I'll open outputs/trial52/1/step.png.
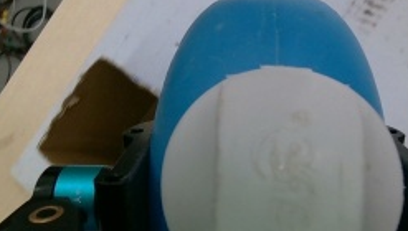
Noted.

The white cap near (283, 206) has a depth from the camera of 54mm.
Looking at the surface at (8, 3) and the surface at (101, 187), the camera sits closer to the surface at (101, 187).
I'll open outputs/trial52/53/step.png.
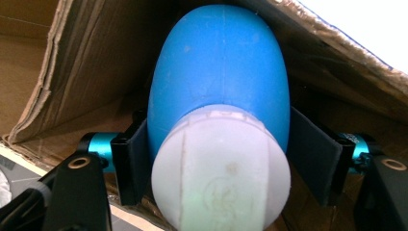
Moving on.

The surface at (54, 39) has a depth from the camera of 74mm.
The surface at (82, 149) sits 75mm from the camera.
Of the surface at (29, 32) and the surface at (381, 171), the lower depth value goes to the surface at (381, 171).
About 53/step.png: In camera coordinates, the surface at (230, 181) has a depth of 54mm.
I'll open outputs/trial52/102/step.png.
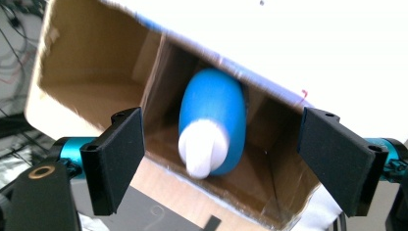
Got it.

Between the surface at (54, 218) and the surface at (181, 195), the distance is 358mm.
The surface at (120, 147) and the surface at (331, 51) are 300mm apart.
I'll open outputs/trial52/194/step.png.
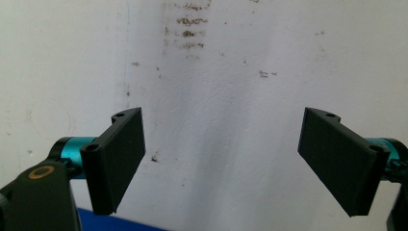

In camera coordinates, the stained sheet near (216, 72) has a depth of 201mm.
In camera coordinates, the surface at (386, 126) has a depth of 194mm.
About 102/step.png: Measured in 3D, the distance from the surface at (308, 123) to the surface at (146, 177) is 347mm.
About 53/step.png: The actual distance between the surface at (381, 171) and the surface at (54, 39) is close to 116mm.
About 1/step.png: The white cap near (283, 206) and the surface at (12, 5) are 1497mm apart.
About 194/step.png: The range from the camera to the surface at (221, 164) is 221mm.
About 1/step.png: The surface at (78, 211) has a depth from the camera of 73mm.
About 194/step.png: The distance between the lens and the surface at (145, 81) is 211mm.
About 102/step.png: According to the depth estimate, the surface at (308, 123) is 104mm from the camera.
